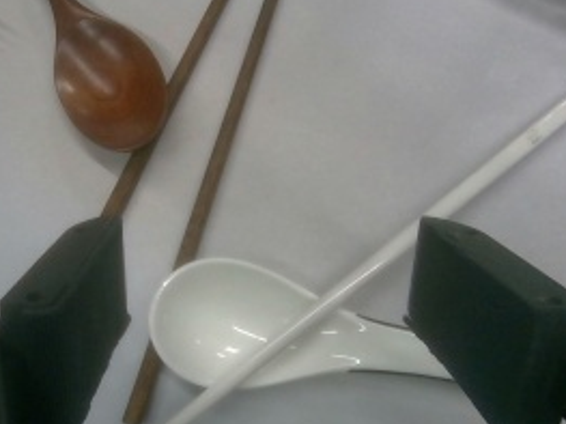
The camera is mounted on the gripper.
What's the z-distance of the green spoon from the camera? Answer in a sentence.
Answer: I don't see the green spoon anywhere in the frame.
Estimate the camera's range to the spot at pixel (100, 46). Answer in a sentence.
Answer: The spot at pixel (100, 46) sits about 17.1 centimeters away.
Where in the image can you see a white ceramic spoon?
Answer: (222, 328)
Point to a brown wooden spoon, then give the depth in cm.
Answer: (108, 74), 16.8 centimeters
